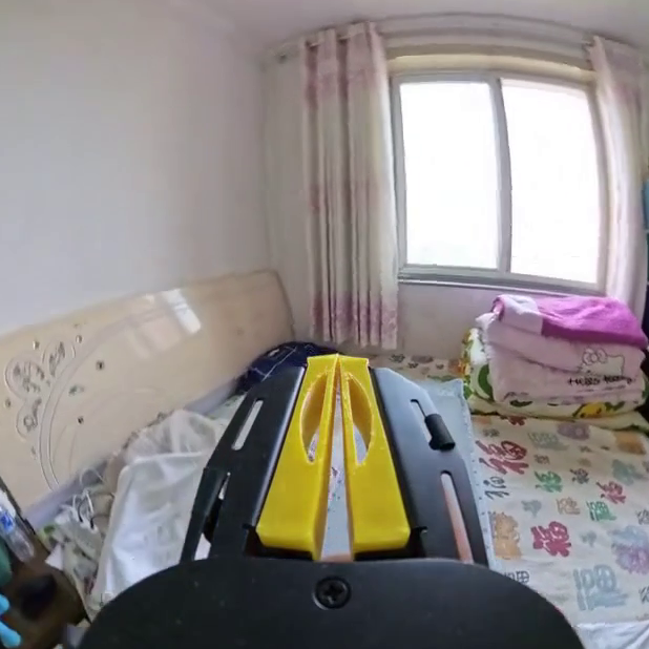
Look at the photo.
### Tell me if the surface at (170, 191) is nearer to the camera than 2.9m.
yes

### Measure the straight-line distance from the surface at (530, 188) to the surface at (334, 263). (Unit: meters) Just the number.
1.53

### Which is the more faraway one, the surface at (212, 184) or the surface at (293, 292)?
surface at (293, 292)

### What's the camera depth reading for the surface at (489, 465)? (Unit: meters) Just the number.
0.94

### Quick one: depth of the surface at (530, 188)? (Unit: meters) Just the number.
1.72

